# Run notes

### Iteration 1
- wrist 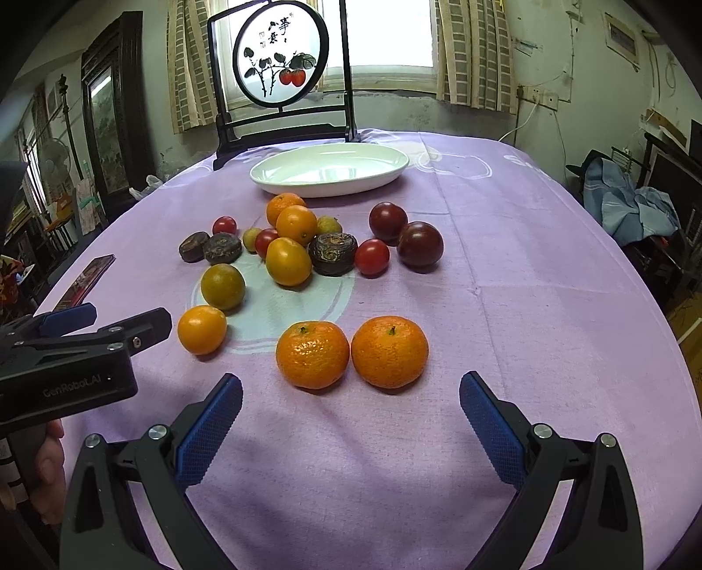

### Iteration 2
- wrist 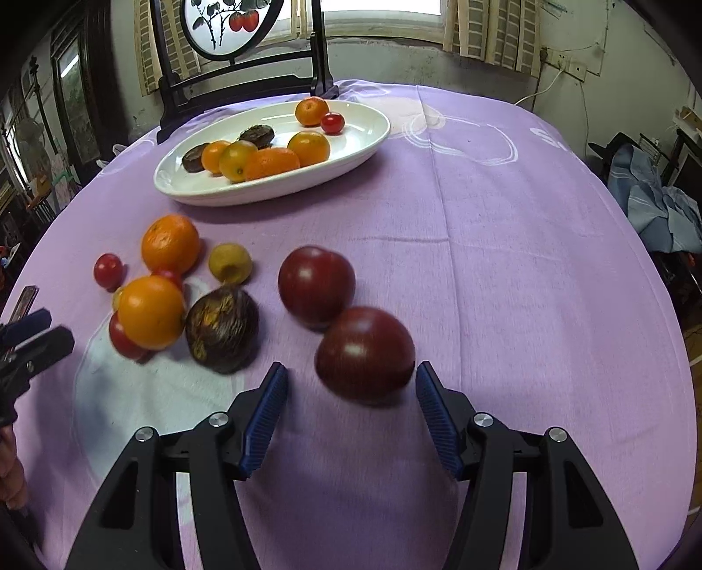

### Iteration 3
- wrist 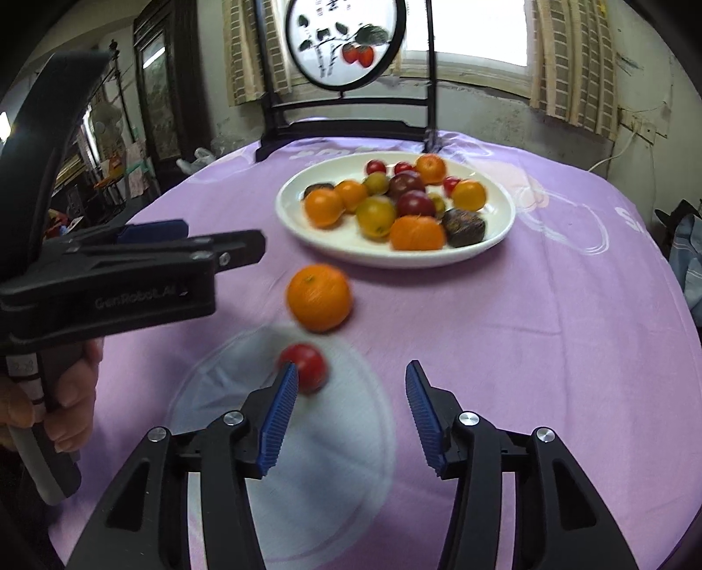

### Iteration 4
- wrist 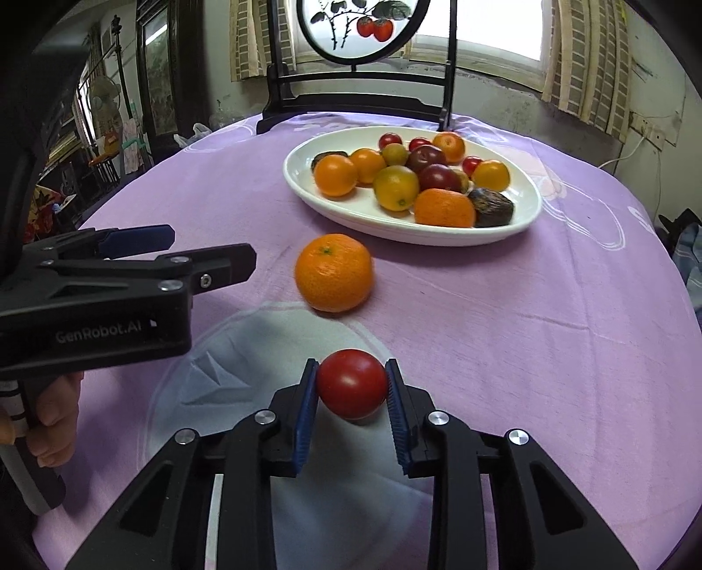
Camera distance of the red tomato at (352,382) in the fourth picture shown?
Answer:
10.0 cm
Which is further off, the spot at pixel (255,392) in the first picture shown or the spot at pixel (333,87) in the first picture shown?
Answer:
The spot at pixel (333,87) in the first picture shown
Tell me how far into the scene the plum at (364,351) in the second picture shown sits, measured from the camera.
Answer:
9.7 cm
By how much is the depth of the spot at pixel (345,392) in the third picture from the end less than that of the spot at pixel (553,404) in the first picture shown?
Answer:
2.6 cm
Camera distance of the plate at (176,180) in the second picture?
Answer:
22.4 cm
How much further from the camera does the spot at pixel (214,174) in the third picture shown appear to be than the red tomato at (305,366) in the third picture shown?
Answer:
29.3 cm
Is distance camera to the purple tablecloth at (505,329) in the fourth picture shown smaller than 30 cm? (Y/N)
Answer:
Y
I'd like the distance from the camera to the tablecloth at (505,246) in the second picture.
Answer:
16.9 cm
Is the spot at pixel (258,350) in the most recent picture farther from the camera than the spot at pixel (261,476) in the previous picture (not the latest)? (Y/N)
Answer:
Y
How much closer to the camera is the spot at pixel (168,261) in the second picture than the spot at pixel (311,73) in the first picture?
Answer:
28.2 cm
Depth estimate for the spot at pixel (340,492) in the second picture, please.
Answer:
9.3 cm
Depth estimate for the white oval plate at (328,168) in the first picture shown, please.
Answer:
44.5 cm
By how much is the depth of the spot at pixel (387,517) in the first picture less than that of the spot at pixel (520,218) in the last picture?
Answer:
9.2 cm
